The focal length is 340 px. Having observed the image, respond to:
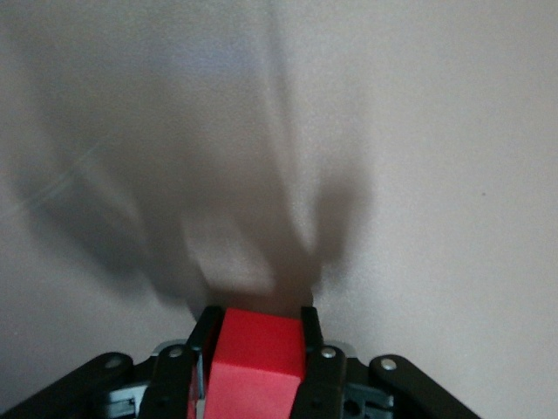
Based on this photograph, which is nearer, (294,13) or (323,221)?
(294,13)

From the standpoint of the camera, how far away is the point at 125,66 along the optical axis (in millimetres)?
113

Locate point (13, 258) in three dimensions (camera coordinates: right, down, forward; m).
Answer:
(-0.108, 0.018, 0.135)

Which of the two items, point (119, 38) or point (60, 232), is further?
point (60, 232)

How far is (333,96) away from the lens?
0.400 ft

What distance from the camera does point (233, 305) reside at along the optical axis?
15.2 cm

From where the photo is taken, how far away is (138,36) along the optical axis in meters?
0.110

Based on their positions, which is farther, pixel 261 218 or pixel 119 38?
pixel 261 218

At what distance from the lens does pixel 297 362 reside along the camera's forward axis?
0.406 ft

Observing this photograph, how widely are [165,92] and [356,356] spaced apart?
0.474ft

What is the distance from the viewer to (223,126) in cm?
12.1

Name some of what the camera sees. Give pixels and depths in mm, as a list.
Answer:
- red cube (257,363): 122 mm

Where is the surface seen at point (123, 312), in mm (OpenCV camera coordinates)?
(-70, 43, 148)

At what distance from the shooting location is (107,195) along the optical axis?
0.420 feet

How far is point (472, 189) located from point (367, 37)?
2.90 inches

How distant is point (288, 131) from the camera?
0.124 m

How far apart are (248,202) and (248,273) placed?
0.107 ft

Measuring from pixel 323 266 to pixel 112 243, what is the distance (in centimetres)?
8.8
